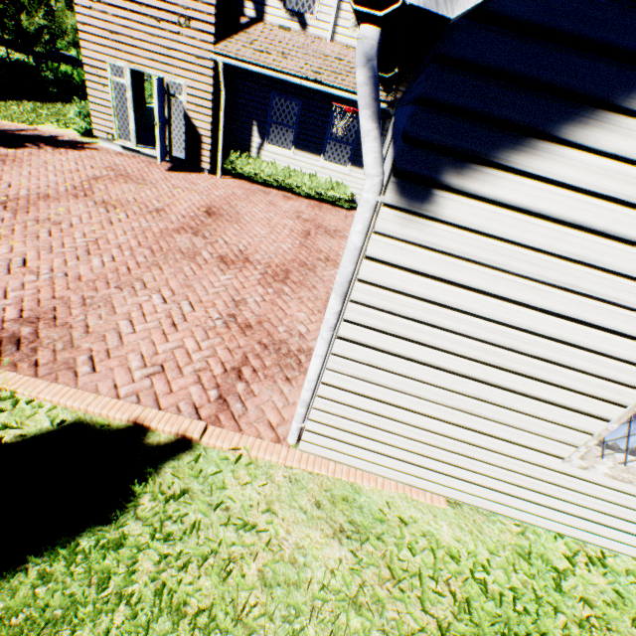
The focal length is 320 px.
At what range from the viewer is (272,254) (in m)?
6.94

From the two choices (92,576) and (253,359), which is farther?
(253,359)

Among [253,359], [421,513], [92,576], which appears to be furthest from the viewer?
[253,359]

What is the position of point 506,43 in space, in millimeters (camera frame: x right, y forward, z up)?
(812, 1371, 1185)

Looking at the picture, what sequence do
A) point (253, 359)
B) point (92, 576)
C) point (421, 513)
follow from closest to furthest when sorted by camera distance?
point (92, 576) → point (421, 513) → point (253, 359)

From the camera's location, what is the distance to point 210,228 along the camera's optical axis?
7.38 m

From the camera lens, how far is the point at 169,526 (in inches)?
98.3

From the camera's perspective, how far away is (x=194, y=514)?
2.61 m

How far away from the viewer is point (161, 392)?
3.55 metres

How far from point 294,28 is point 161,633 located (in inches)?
496

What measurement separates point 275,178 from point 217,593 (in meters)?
10.9

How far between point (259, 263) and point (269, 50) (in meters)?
6.86

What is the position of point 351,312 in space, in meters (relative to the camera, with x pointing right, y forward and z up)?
(0.23, 2.24, 0.04)

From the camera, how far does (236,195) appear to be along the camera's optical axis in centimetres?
971

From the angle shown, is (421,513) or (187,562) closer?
(187,562)

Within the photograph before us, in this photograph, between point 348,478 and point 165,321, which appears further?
point 165,321

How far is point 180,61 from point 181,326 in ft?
29.9

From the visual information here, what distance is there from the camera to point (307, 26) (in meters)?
9.11

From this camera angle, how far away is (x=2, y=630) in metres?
1.86

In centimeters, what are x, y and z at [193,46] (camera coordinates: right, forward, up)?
(-350, 892, 763)

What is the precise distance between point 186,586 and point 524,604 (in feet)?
8.67

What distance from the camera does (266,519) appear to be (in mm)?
2688

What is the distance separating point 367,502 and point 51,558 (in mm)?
2406
